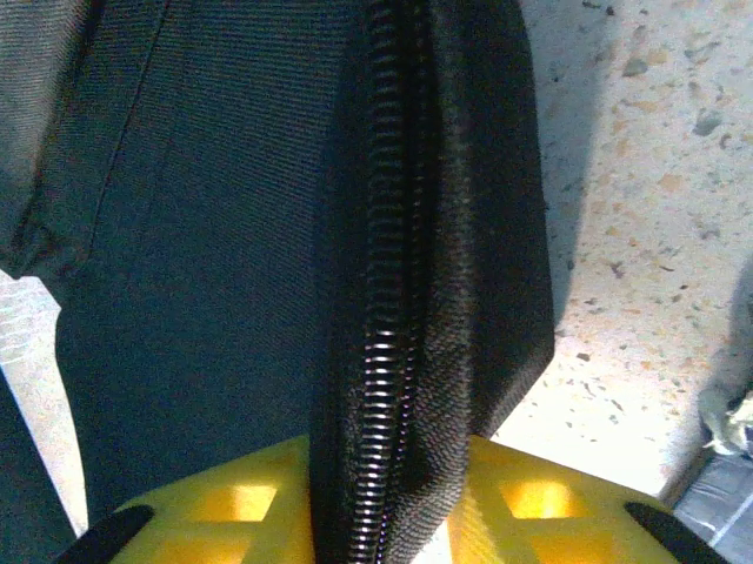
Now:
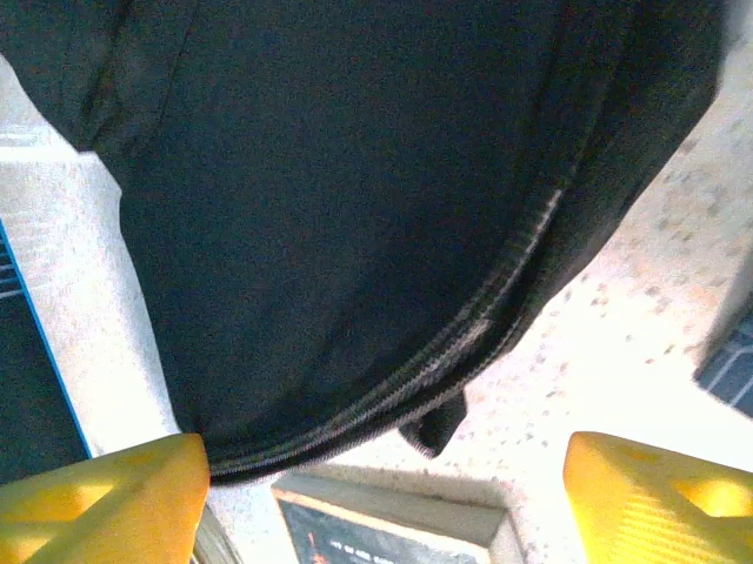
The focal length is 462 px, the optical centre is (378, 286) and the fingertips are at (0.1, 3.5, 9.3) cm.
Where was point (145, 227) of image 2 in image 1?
[76, 359]
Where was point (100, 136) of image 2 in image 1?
[35, 263]
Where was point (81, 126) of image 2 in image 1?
[11, 256]
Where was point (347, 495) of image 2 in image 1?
out of view
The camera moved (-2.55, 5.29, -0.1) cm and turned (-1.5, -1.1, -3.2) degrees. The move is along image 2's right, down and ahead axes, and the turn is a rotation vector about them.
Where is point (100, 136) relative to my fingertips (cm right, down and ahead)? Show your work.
Match in image 1: (35, 263)
Lens distortion: small
Without the rotation = (35, 263) rotated by (1.5, 1.1, 3.2) degrees = (50, 233)
Disparity in y = 233 - 136 = 97 px
Pixels from centre = 233 - 286 = -53 px
Depth = (focal length · move down - pixels from centre · move ahead) / disparity = (462 · 5.29 - (-53) · (-0.1)) / 97 = (2443.98 - 5.3) / 97 = 2438.68 / 97 = 25.1 cm
Right of the camera ≈ -15.3 cm
Down from the camera ≈ -8.3 cm
From the fingertips = (right, down, depth) - fingertips = (-15.3, -8.3, 25.1) - (0.1, 3.5, 9.3) = (-15.4, -11.8, 15.8) cm
Between the fingers? no
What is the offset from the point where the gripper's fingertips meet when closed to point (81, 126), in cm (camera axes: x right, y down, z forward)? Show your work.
Match in image 1: (11, 256)
Lens distortion: small
Without the rotation = (11, 256) rotated by (1.5, 1.1, 3.2) degrees = (27, 224)
Disparity in y = 224 - 126 = 98 px
Pixels from centre = 224 - 286 = -62 px
Depth = (focal length · move down - pixels from centre · move ahead) / disparity = (462 · 5.29 - (-62) · (-0.1)) / 98 = (2443.98 - 6.2) / 98 = 2437.78 / 98 = 24.9 cm
Right of the camera ≈ -16.2 cm
Down from the camera ≈ -8.7 cm
From the fingertips = (right, down, depth) - fingertips = (-16.2, -8.7, 24.9) - (0.1, 3.5, 9.3) = (-16.3, -12.2, 15.6) cm
Between the fingers? no
